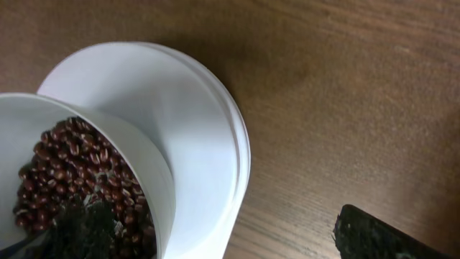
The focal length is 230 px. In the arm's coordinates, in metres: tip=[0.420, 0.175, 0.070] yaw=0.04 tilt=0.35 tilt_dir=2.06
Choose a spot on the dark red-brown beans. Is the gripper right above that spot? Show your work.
Dark red-brown beans: at (72, 173)
Where the gripper would land: (239, 181)
Error right in the picture: about -0.095 m
Error up in the picture: about 0.005 m
Picture right, in the arm's axes = (cos(yaw), sin(yaw)) = (cos(0.04), sin(0.04)) = (0.999, 0.040)
Picture up, in the arm's axes = (-sin(yaw), cos(yaw)) = (-0.040, 0.999)
Move = error right * picture right + error up * picture up = -0.095 * (0.999, 0.040) + 0.005 * (-0.040, 0.999) = (-0.095, 0.001) m
New position = tip + move = (0.420, 0.175) + (-0.095, 0.001) = (0.325, 0.176) m
Length of the move = sqrt((-0.095)^2 + 0.001^2) = 0.095 m
Lined up (within 0.02 m)? 0.095 >= 0.02, so no
